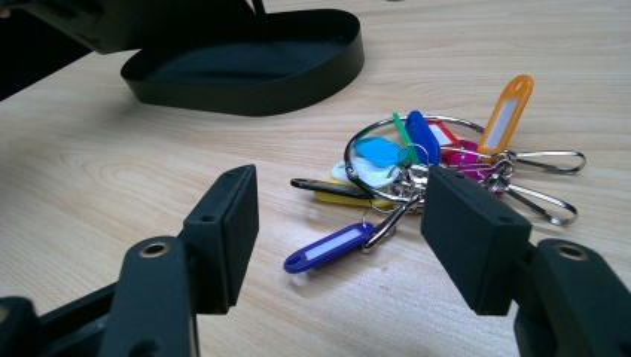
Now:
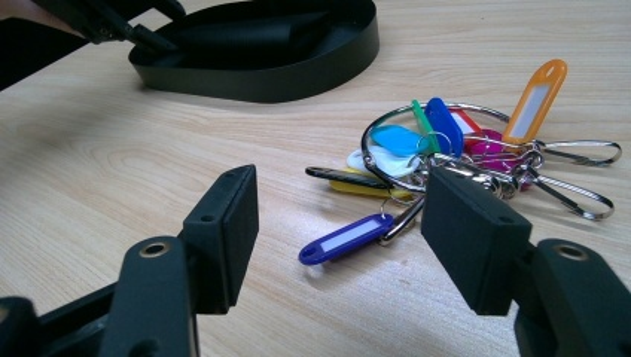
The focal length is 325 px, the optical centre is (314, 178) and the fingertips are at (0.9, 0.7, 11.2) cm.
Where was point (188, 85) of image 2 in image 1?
[178, 99]
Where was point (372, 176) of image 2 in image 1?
[354, 186]
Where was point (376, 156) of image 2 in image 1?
[358, 168]
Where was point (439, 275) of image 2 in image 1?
[417, 281]
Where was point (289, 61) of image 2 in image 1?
[277, 75]
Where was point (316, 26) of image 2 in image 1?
[303, 41]
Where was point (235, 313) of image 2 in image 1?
[223, 321]
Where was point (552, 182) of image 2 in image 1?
[522, 190]
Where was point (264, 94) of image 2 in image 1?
[252, 107]
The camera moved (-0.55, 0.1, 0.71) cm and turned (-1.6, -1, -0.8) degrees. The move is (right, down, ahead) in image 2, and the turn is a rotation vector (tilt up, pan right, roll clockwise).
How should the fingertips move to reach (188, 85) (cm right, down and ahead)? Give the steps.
In image 1: (178, 99)
Lens distortion: small
Corrected for the turn = (178, 99) rotated by (1.6, 1, 0.8) degrees = (185, 88)
Disparity in x = 185 - 188 = -3 px, too small to triangulate
Depth by eye ~ 30.9 cm
Right of the camera = (x - centre x) * depth / focal length = (188 - 314) * 30.9 / 325 = -12.0 cm
Down from the camera = (y - centre y) * depth / focal length = (85 - 178) * 30.9 / 325 = -8.8 cm
From the fingertips = (right, down, depth) - fingertips = (-12.0, -8.8, 30.9) - (0.9, 0.7, 11.2) = (-12.9, -9.5, 19.7) cm
Would closing now pinch that exact spot? no
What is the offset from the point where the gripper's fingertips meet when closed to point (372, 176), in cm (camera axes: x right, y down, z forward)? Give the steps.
In image 1: (354, 186)
Lens distortion: small, but there's too little parallax to triangulate reliably
Depth by eye ~ 17.2 cm
Right of the camera = (x - centre x) * depth / focal length = (372 - 314) * 17.2 / 325 = 3.1 cm
Down from the camera = (y - centre y) * depth / focal length = (176 - 178) * 17.2 / 325 = -0.1 cm
From the fingertips = (right, down, depth) - fingertips = (3.1, -0.1, 17.2) - (0.9, 0.7, 11.2) = (2.2, -0.8, 6.0) cm
Would closing now pinch that exact spot? no
